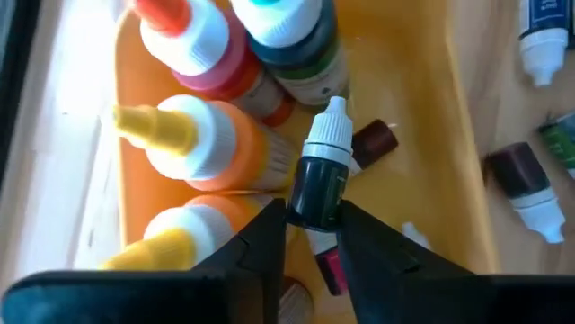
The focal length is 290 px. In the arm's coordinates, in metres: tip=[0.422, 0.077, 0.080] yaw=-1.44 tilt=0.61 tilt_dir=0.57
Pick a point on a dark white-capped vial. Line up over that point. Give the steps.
Dark white-capped vial: pixel (321, 175)
Spot straight below the gripper: (316, 215)
Offset right in the image ≈ 0.006 m
Offset up in the image ≈ 0.011 m
Image right, in the arm's axes = (cos(yaw), sin(yaw)) = (cos(-1.44), sin(-1.44)) = (0.130, -0.991)
Image up, in the arm's axes = (-sin(yaw), cos(yaw)) = (0.991, 0.130)
Move = offset right · image right + offset up · image up = 0.006 · (0.130, -0.991) + 0.011 · (0.991, 0.130) = (0.012, -0.005) m
Target = tip + move = (0.422, 0.077) + (0.012, -0.005) = (0.434, 0.072) m
Length of the move = √(0.012² + (-0.005)²) = 0.013 m
Lined up already (within 0.02 m)? 0.013 < 0.02, so yes
